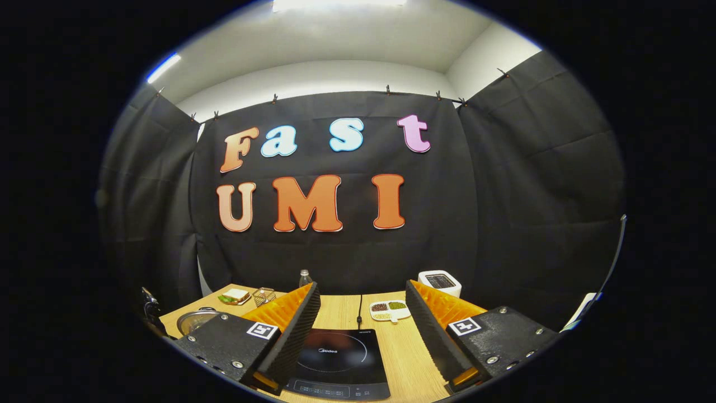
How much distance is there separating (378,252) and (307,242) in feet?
1.186

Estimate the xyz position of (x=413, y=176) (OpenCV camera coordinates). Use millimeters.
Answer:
(285, -176, 896)

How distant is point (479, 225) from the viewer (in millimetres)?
857

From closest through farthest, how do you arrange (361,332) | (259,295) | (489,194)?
(361,332) → (259,295) → (489,194)

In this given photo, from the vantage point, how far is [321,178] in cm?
87.8

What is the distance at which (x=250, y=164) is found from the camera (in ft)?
2.824

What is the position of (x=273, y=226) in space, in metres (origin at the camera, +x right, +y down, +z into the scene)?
(-0.446, 0.126, 0.858)

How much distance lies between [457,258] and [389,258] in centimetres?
39.6

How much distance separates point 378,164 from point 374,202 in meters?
0.224

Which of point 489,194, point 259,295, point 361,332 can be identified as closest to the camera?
point 361,332

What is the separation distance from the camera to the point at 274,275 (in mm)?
848

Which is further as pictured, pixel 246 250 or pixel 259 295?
pixel 246 250

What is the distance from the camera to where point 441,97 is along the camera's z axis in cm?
107.4

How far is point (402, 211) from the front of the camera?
0.881 meters

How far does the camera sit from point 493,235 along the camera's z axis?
2.510ft

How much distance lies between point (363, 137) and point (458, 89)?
1757 millimetres

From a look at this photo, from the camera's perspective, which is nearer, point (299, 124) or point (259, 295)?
point (259, 295)

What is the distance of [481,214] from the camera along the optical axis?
0.847 meters

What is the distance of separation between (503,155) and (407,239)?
759 mm

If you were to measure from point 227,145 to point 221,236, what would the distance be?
645mm

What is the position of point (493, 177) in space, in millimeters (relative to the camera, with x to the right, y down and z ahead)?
(742, -179, 778)

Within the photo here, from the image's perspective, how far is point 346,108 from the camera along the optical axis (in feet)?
3.037
